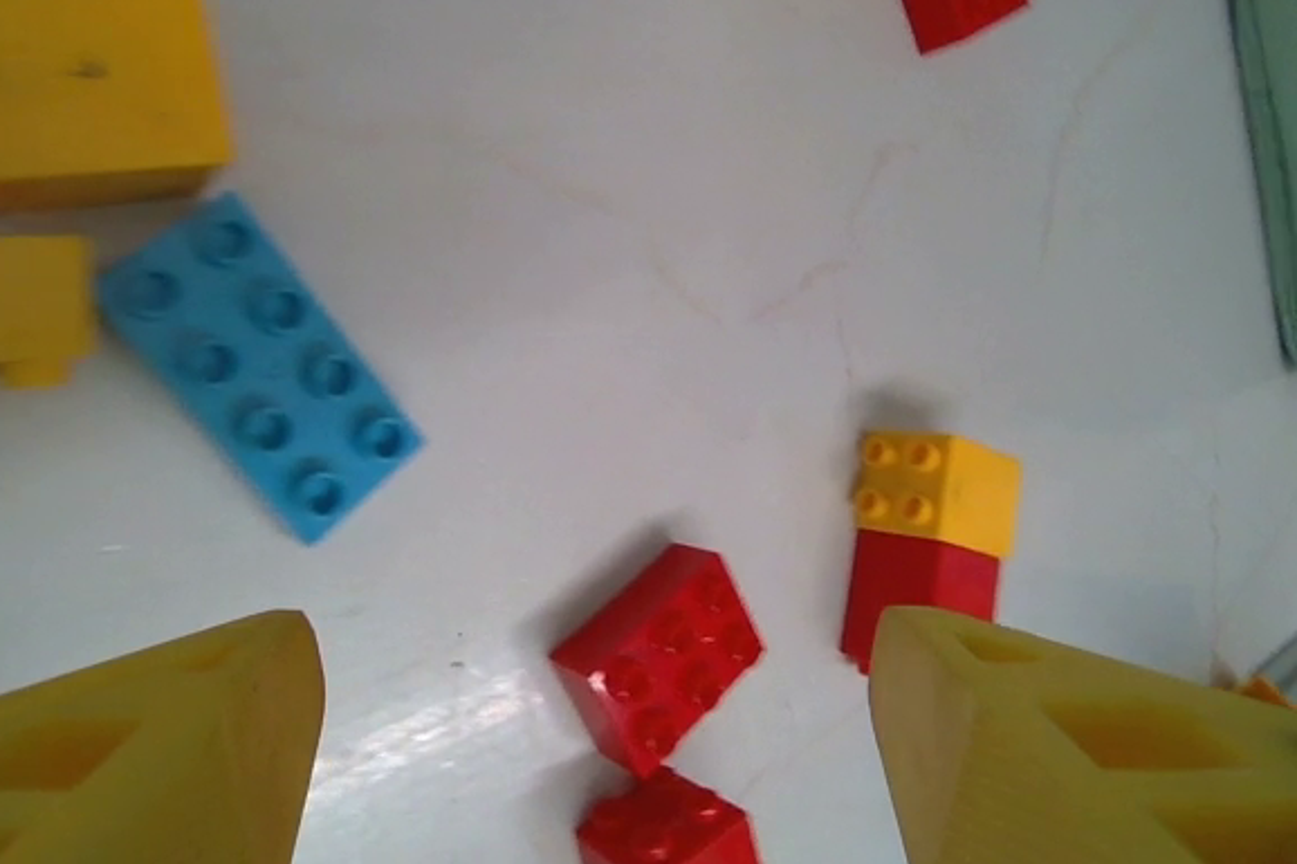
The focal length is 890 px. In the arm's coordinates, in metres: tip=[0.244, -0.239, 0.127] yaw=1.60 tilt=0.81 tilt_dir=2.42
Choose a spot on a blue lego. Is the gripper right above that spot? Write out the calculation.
Blue lego: pixel (207, 304)
Spot straight below the gripper: (287, 544)
Offset right in the image ≈ -0.022 m
Offset up in the image ≈ 0.047 m
Image right, in the arm's axes = (cos(yaw), sin(yaw)) = (cos(1.60), sin(1.60)) = (-0.029, 1.000)
Image up, in the arm's axes = (-sin(yaw), cos(yaw)) = (-1.000, -0.029)
Move = offset right × image right + offset up × image up = -0.022 × (-0.029, 1.000) + 0.047 × (-1.000, -0.029) = (-0.046, -0.023) m
Target = tip + move = (0.244, -0.239) + (-0.046, -0.023) = (0.198, -0.262) m
Distance to move = √((-0.046)² + (-0.023)²) = 0.051 m
Lined up (within 0.02 m)? 0.051 ≥ 0.02, so no
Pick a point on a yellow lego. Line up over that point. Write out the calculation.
Yellow lego: pixel (77, 93)
Spot straight below the gripper: (287, 544)
Offset right in the image ≈ -0.045 m
Offset up in the image ≈ 0.078 m
Image right, in the arm's axes = (cos(yaw), sin(yaw)) = (cos(1.60), sin(1.60)) = (-0.029, 1.000)
Image up, in the arm's axes = (-sin(yaw), cos(yaw)) = (-1.000, -0.029)
Move = offset right × image right + offset up × image up = -0.045 × (-0.029, 1.000) + 0.078 × (-1.000, -0.029) = (-0.077, -0.047) m
Target = tip + move = (0.244, -0.239) + (-0.077, -0.047) = (0.167, -0.286) m
Distance to move = √((-0.077)² + (-0.047)²) = 0.090 m
Already lined up (within 0.02 m)? 0.090 ≥ 0.02, so no
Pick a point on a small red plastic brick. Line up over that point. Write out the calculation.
Small red plastic brick: pixel (672, 642)
Spot straight below the gripper: (287, 544)
Offset right in the image ≈ 0.085 m
Offset up in the image ≈ -0.029 m
Image right, in the arm's axes = (cos(yaw), sin(yaw)) = (cos(1.60), sin(1.60)) = (-0.029, 1.000)
Image up, in the arm's axes = (-sin(yaw), cos(yaw)) = (-1.000, -0.029)
Move = offset right × image right + offset up × image up = 0.085 × (-0.029, 1.000) + (-0.029) × (-1.000, -0.029) = (0.027, 0.086) m
Target = tip + move = (0.244, -0.239) + (0.027, 0.086) = (0.271, -0.153) m
Distance to move = √(0.027² + 0.086²) = 0.090 m
Already lined up (within 0.02 m)? 0.090 ≥ 0.02, so no
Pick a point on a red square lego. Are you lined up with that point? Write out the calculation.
Red square lego: pixel (900, 568)
Spot straight below the gripper: (287, 544)
Offset right in the image ≈ 0.176 m
Offset up in the image ≈ -0.021 m
Image right, in the arm's axes = (cos(yaw), sin(yaw)) = (cos(1.60), sin(1.60)) = (-0.029, 1.000)
Image up, in the arm's axes = (-sin(yaw), cos(yaw)) = (-1.000, -0.029)
Move = offset right × image right + offset up × image up = 0.176 × (-0.029, 1.000) + (-0.021) × (-1.000, -0.029) = (0.016, 0.177) m
Target = tip + move = (0.244, -0.239) + (0.016, 0.177) = (0.260, -0.062) m
Distance to move = √(0.016² + 0.177²) = 0.178 m
Lined up (within 0.02 m)? 0.178 ≥ 0.02, so no
